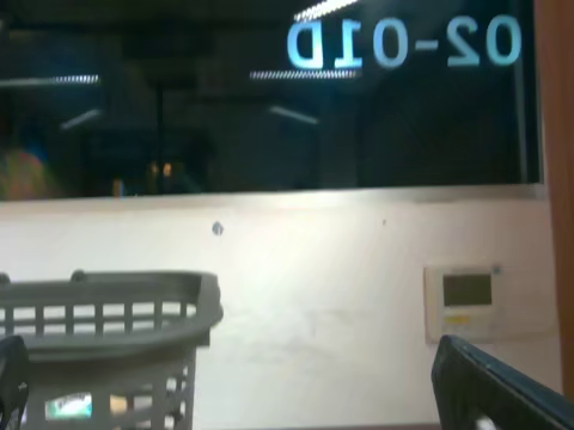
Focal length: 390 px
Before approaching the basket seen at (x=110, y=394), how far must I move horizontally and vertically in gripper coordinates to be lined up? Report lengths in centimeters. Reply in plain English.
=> Go 7.4 centimeters to the left and 12.0 centimeters down.
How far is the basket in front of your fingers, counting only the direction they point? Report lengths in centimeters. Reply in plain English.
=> About 9.0 centimeters along the axis.
